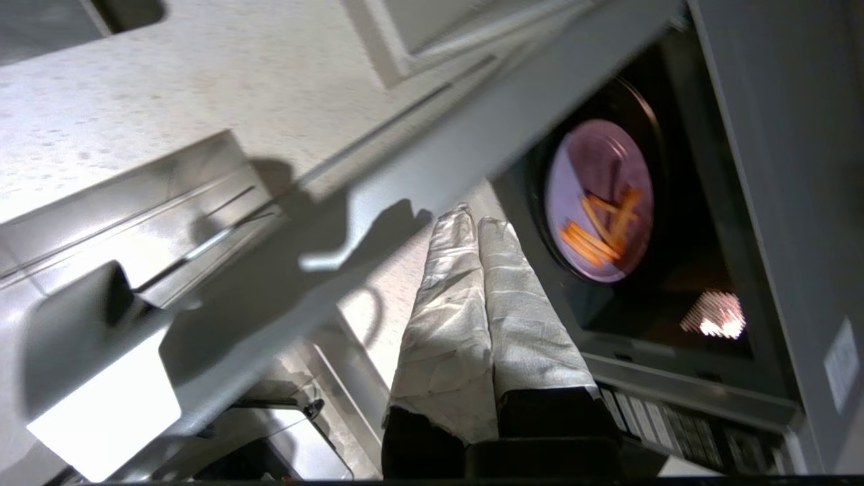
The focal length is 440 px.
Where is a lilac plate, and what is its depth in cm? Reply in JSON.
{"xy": [598, 140], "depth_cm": 53.3}
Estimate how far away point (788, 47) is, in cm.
33.2
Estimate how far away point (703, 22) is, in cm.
26.9
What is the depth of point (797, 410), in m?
0.383
